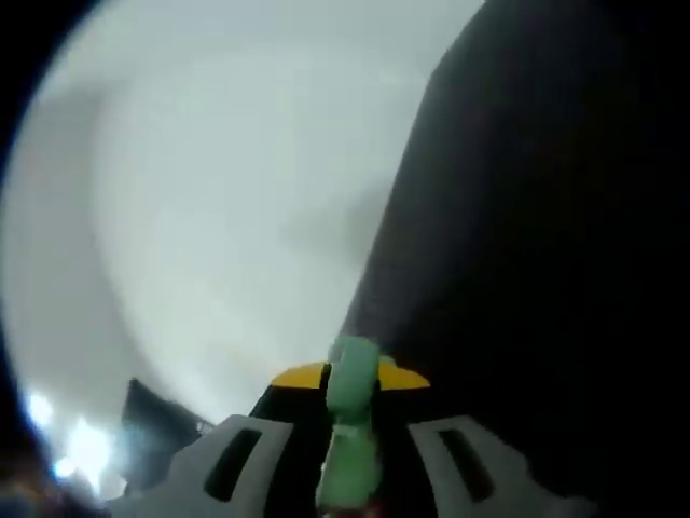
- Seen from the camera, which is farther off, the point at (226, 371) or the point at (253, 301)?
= point at (226, 371)
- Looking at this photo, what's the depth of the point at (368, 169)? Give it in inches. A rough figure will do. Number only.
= 21
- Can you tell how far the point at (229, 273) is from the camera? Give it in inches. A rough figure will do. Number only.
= 28
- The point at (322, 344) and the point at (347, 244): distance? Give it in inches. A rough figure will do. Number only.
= 17
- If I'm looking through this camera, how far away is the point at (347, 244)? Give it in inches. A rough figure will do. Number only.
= 25
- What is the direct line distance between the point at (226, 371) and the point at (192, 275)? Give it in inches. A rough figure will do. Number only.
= 25
